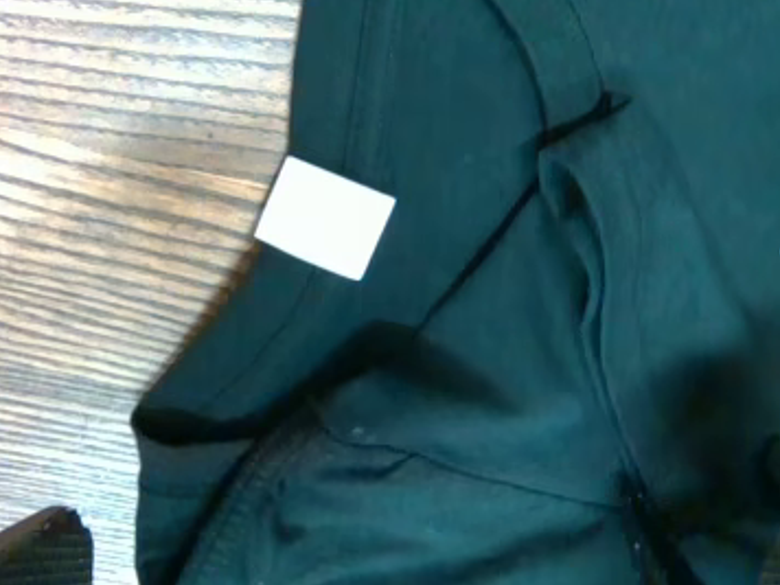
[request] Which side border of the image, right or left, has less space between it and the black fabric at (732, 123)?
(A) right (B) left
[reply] A
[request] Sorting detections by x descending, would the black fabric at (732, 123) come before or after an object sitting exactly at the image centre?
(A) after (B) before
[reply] B
